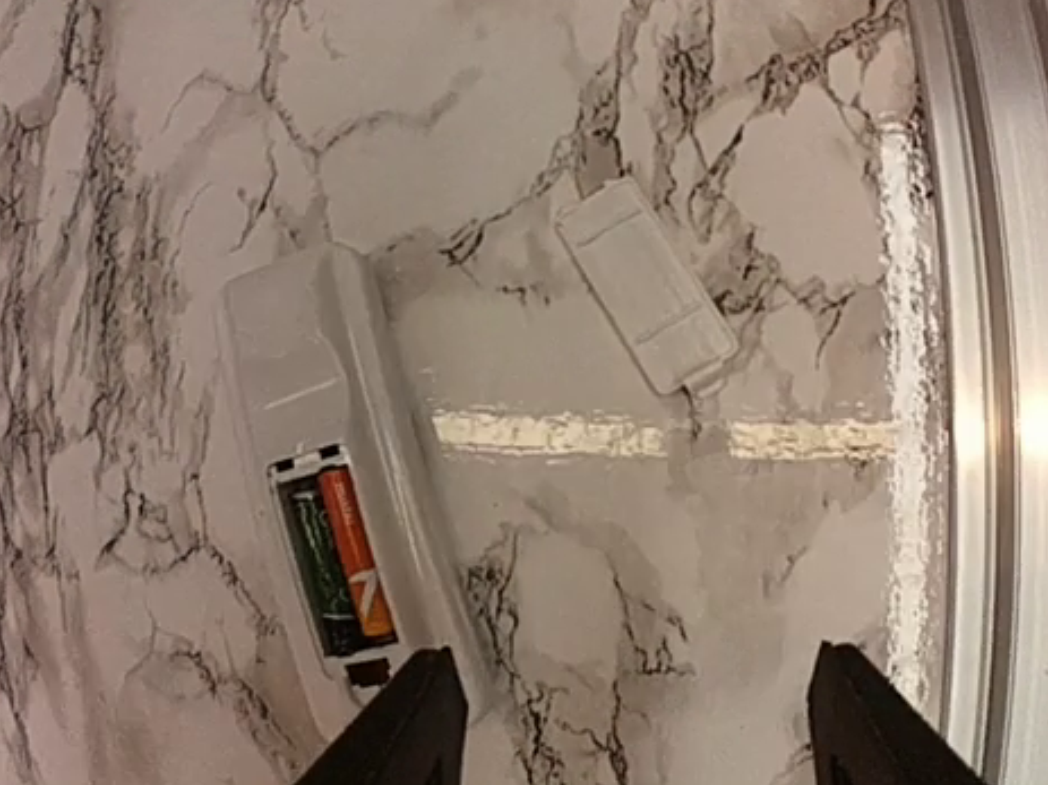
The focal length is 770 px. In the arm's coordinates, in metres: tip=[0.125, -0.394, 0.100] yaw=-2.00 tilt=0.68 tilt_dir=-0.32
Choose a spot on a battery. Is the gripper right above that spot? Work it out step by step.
Battery: pixel (338, 494)
Going straight down, the gripper lands at: (668, 594)
Error right in the image: about -0.078 m
Error up in the image: about 0.024 m
Image right, in the arm's axes = (cos(yaw), sin(yaw)) = (cos(-2.00), sin(-2.00)) = (-0.416, -0.909)
Image up, in the arm's axes = (-sin(yaw), cos(yaw)) = (0.909, -0.416)
Move = error right * image right + error up * image up = -0.078 * (-0.416, -0.909) + 0.024 * (0.909, -0.416) = (0.054, 0.061) m
New position = tip + move = (0.125, -0.394) + (0.054, 0.061) = (0.179, -0.333) m
Length of the move = sqrt(0.054^2 + 0.061^2) = 0.081 m
Lined up (within 0.02 m)? 0.081 >= 0.02, so no
